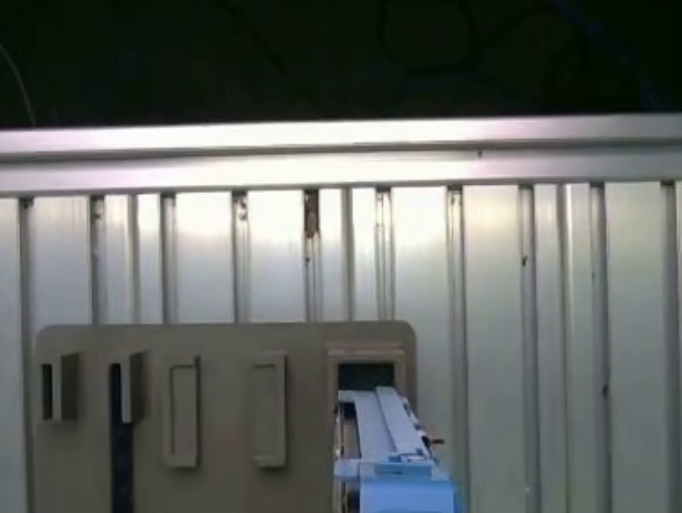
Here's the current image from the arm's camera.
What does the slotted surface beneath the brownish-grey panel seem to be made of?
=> It seems to be made of metal, probably aluminium.
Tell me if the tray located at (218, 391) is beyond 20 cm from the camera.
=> yes
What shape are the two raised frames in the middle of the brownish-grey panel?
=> Rectangular
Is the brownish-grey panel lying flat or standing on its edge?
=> It is lying flat on the surface.
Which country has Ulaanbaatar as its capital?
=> Mongolia
